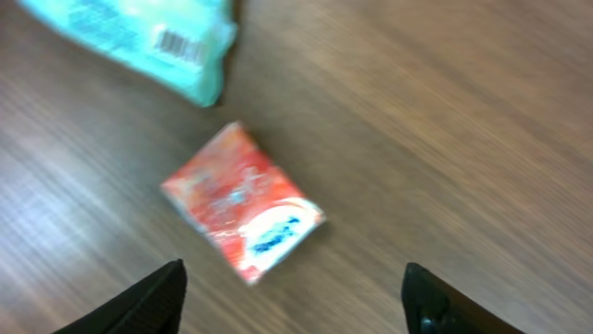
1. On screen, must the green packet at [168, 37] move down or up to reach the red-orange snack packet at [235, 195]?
down
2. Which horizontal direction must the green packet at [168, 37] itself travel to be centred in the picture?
right
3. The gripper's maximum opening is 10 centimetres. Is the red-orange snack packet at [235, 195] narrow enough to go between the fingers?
yep
